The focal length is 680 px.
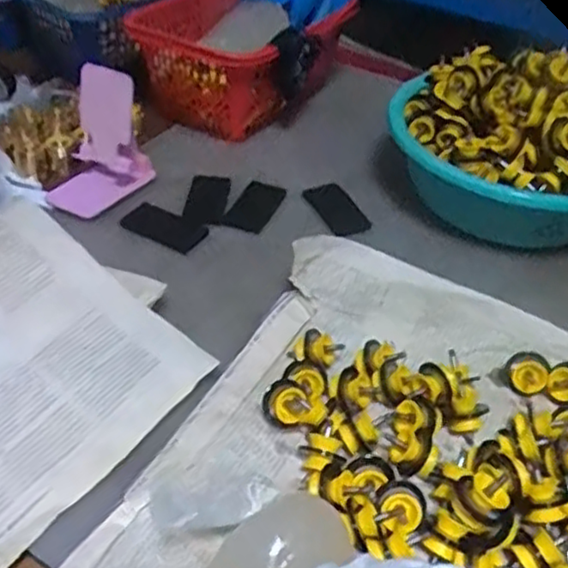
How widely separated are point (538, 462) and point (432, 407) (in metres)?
0.078

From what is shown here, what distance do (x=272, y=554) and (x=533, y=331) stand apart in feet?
1.008

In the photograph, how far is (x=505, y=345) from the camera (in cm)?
56.5

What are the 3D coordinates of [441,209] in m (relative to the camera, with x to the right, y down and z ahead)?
(0.158, -0.075, 0.688)

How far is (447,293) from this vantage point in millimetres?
584

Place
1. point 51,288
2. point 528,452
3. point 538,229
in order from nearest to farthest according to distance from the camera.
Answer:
point 528,452, point 51,288, point 538,229

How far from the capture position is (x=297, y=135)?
0.849m

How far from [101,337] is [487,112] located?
41.3 cm

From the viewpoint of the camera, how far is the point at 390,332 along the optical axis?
57.4 cm

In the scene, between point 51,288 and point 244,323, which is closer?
point 51,288

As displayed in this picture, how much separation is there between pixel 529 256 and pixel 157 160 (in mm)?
408

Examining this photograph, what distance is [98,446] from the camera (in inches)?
18.40

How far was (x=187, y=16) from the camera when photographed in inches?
34.97

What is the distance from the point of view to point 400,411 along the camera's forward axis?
0.489 m

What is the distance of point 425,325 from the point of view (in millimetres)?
577

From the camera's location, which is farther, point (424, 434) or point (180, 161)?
point (180, 161)

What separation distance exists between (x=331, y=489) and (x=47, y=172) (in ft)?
1.583

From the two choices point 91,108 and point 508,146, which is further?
point 91,108

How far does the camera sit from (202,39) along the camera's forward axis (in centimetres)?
88.9

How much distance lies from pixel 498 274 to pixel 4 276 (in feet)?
1.503

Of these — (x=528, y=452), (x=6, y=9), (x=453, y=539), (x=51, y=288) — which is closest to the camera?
(x=453, y=539)

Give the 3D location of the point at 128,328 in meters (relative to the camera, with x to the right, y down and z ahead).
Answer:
(-0.121, 0.034, 0.530)

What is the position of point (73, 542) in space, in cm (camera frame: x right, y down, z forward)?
(-12.9, 15.8, 41.6)
